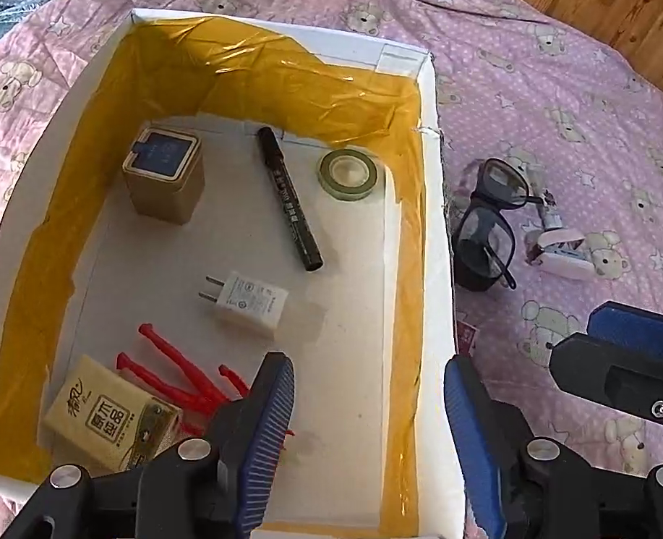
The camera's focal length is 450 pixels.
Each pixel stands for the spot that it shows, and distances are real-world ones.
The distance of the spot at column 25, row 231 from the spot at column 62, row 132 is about 6.3 centimeters.
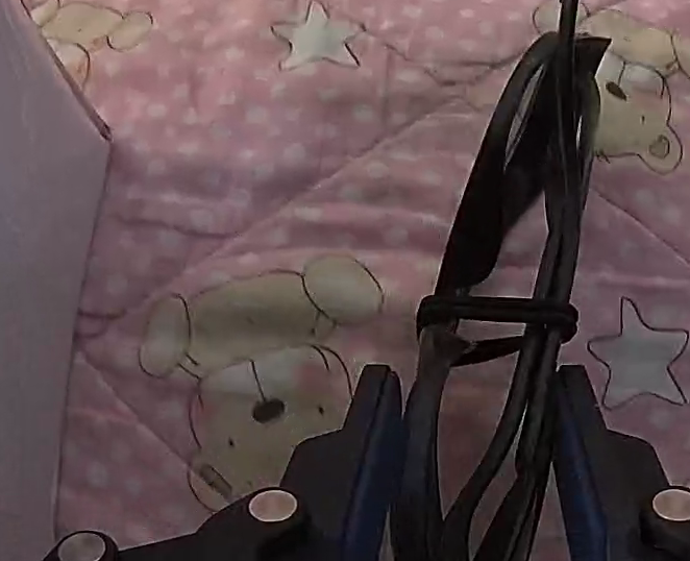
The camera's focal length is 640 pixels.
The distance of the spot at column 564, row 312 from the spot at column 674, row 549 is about 6.0 centimeters.
